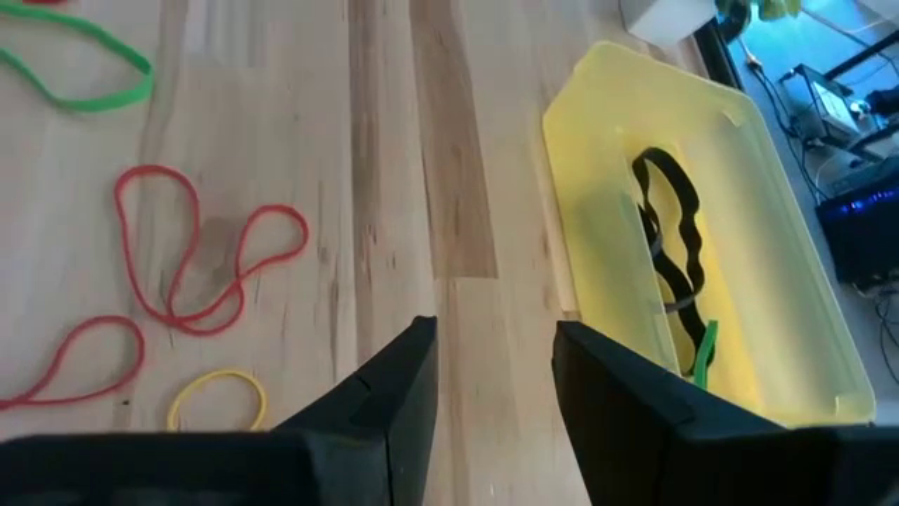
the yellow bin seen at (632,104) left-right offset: right: 4.9 in
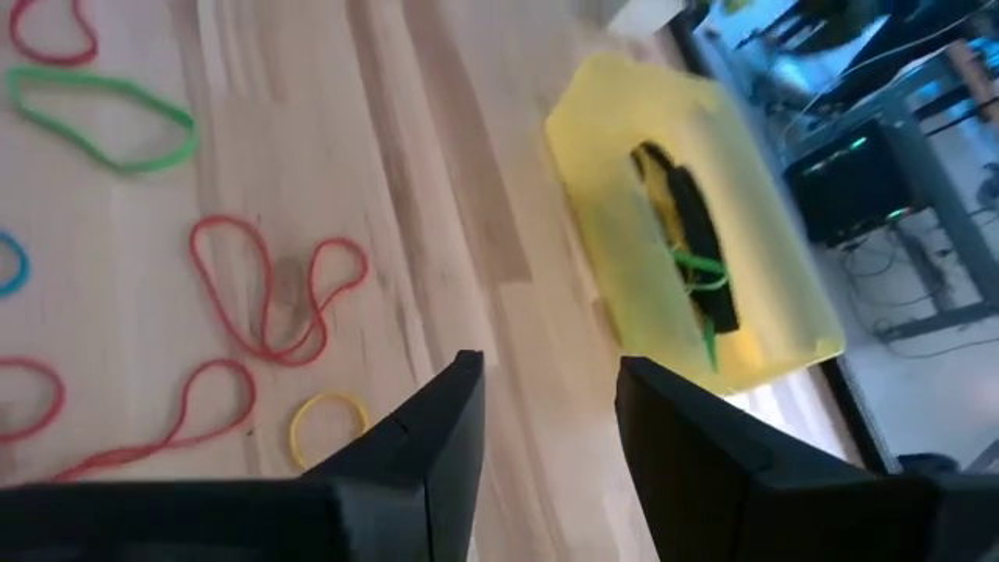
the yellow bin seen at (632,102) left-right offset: right: 3.6 in
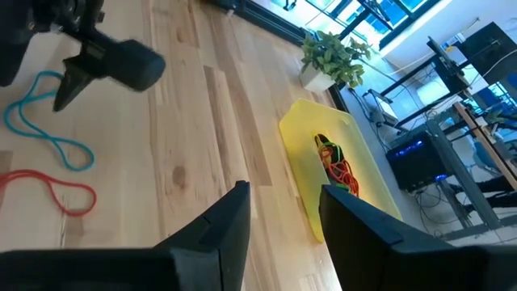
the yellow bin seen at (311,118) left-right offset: right: 3.3 in
